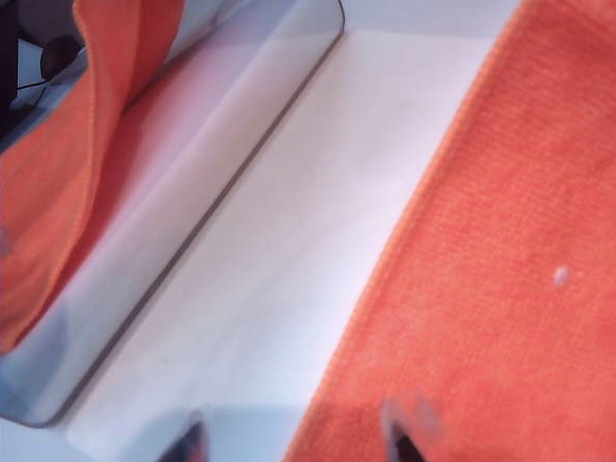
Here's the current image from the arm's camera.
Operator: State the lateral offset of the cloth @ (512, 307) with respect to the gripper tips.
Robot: 5.9 cm right.
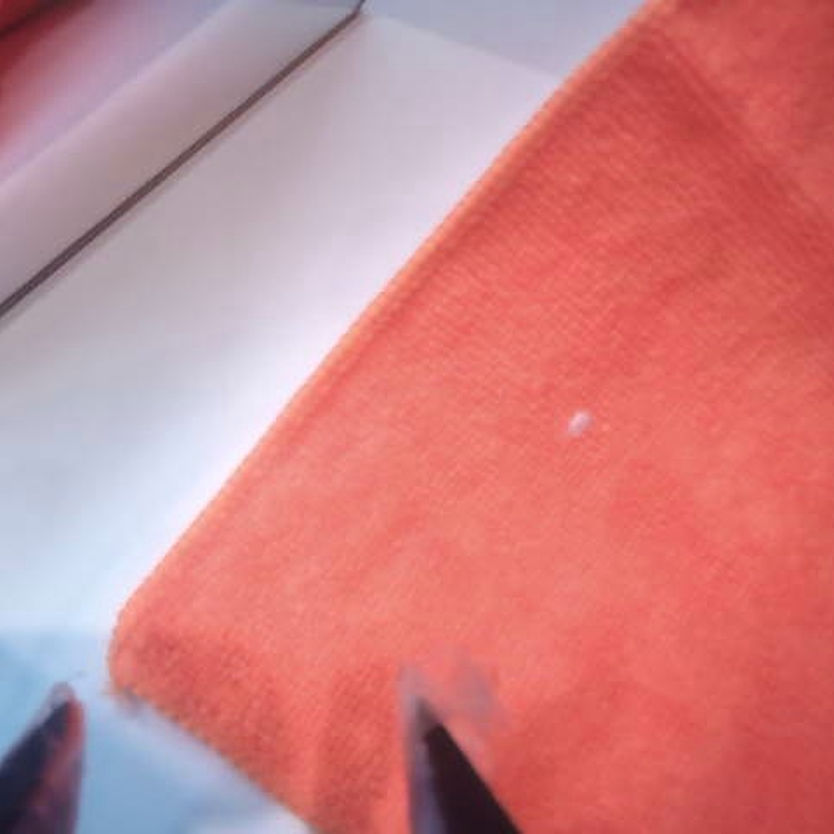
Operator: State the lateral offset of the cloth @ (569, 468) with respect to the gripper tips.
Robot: 6.0 cm right.
